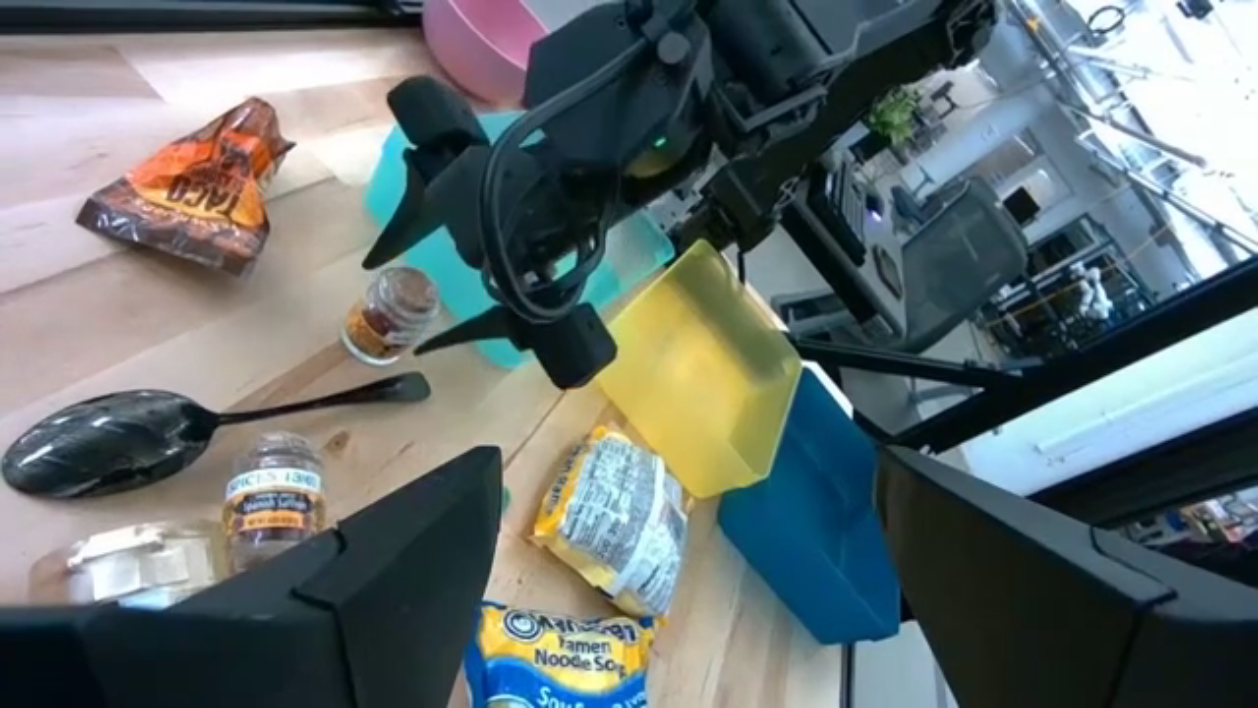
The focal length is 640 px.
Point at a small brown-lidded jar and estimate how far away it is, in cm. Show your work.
Pixel: (390, 317)
Endpoints: (358, 358), (425, 273)
Size in the image = √((425 − 358)² + (358 − 273)²) = 108 px
Physical size ≈ 6.6 cm
Depth = focal length × physical size / size in the image = 640 × 6.6 / 108 = 39.1 cm
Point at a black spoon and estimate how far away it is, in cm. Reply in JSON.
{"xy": [128, 435], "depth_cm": 27.0}
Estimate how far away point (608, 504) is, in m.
0.415
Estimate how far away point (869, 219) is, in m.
1.434
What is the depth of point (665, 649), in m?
0.442
